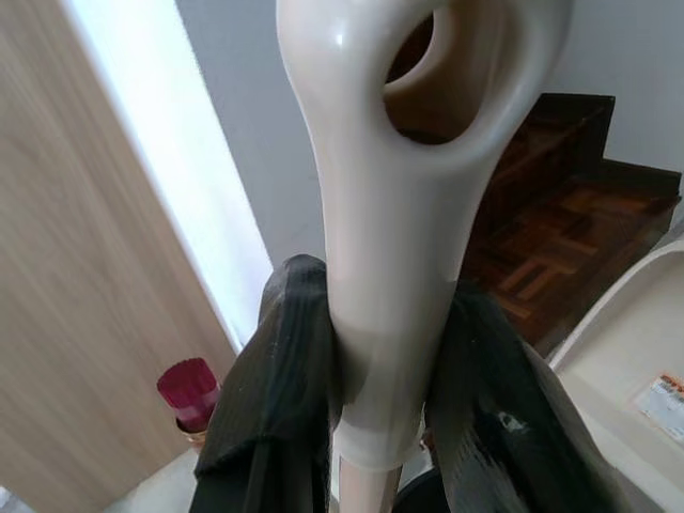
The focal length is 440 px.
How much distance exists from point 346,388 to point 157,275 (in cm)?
79.7

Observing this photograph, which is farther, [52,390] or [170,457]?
[170,457]

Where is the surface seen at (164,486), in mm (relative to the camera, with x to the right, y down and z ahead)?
(-383, 500, 930)

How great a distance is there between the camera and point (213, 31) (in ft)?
0.931

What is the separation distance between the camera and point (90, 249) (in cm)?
71.6

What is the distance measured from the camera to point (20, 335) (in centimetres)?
70.5

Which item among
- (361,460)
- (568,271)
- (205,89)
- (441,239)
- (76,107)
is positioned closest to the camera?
(441,239)

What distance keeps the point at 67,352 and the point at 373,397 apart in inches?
33.33

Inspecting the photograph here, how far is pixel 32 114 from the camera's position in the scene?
0.613 metres

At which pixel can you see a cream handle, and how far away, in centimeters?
(405, 192), 5.6 centimeters

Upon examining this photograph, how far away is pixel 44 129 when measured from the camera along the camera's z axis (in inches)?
24.68

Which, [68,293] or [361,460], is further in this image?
[68,293]

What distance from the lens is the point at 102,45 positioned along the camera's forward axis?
53.6cm

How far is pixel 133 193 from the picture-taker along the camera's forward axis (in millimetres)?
724

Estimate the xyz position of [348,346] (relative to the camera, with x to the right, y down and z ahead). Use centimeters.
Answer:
(0.1, 1.6, 7.4)

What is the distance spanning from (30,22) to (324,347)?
72.7 centimetres

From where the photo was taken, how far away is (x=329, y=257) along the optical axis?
6.8 cm
